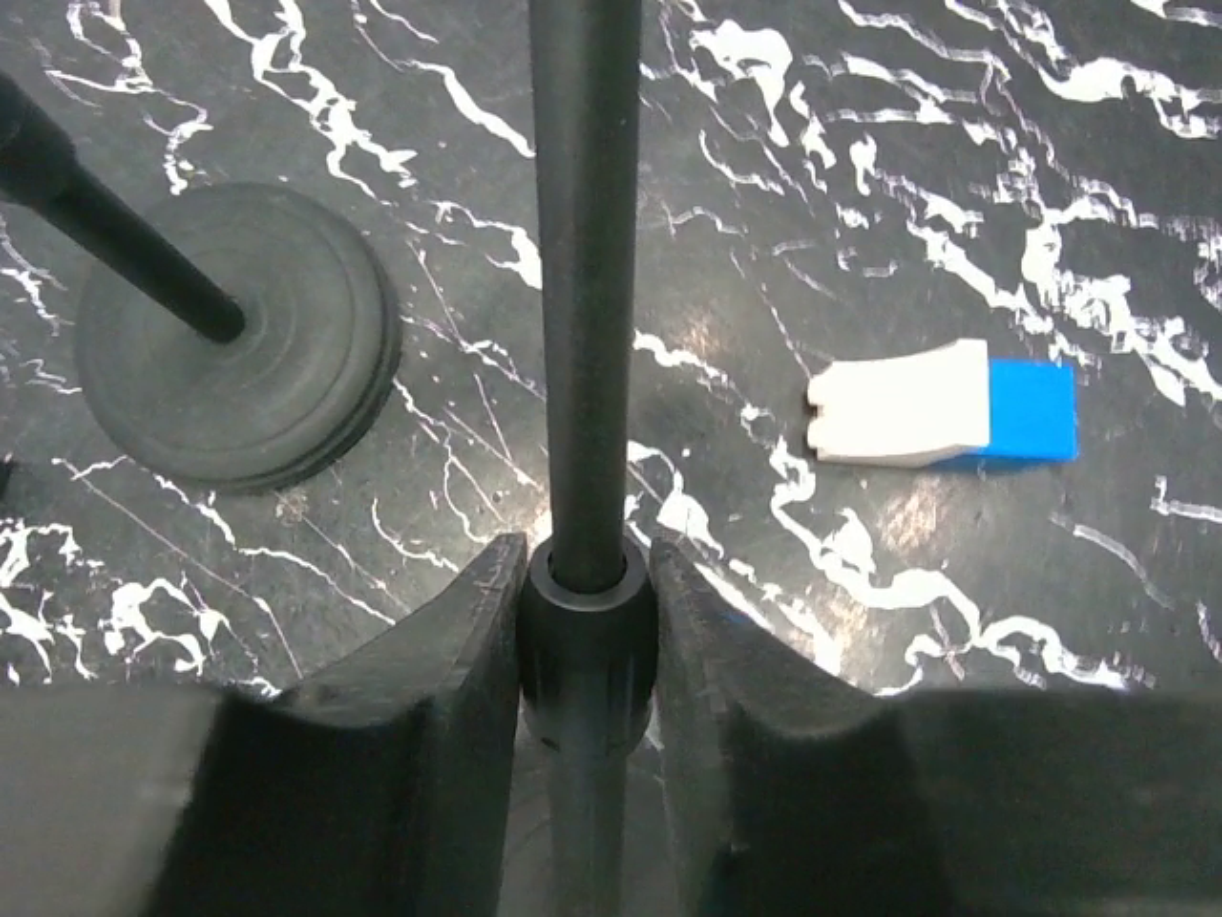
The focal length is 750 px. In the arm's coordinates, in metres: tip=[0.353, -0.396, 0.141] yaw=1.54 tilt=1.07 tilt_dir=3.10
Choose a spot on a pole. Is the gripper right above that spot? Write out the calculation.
Pole: at (583, 39)
Spot straight below the gripper: (587, 555)
Gap right in the image ≈ -0.002 m
Gap up in the image ≈ 0.042 m
Image right, in the arm's axes = (cos(yaw), sin(yaw)) = (cos(1.54), sin(1.54)) = (0.031, 1.000)
Image up, in the arm's axes = (-sin(yaw), cos(yaw)) = (-1.000, 0.031)
Move = gap right × image right + gap up × image up = -0.002 × (0.031, 1.000) + 0.042 × (-1.000, 0.031) = (-0.042, -0.001) m
New position = tip + move = (0.353, -0.396) + (-0.042, -0.001) = (0.311, -0.397) m
Distance to move = √((-0.042)² + (-0.001)²) = 0.042 m
Lined up (within 0.02 m)? 0.042 ≥ 0.02, so no
